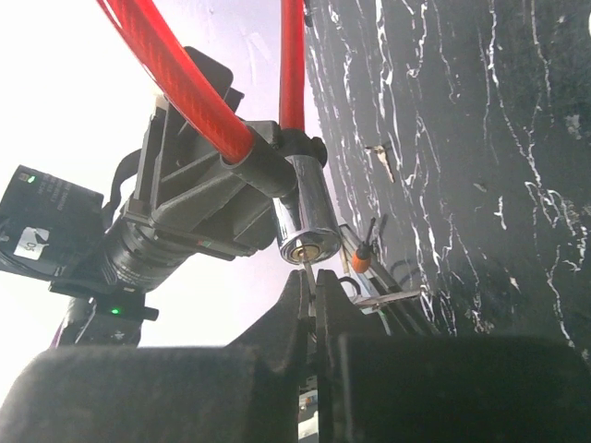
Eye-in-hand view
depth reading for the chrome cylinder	150 millimeters
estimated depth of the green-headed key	Not found
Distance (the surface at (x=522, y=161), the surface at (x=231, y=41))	611 millimeters
